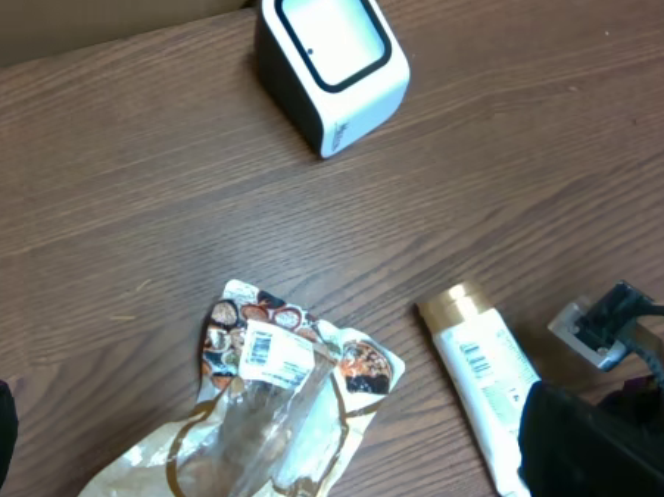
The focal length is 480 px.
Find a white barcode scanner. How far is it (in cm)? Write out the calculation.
Position in the image: (333, 66)
Edges: (267, 87), (387, 22)
Size in pixels = sqrt((387 - 267)^2 + (87 - 22)^2) = 136 px
True size ≈ 10.7 cm
Distance = focal length * true size / size in pixels = 480 * 10.7 / 136 = 37.8 cm
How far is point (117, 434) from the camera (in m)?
0.333
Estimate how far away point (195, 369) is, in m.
0.350
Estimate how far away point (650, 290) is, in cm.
40.2
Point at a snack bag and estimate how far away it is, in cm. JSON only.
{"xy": [299, 377], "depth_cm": 31.5}
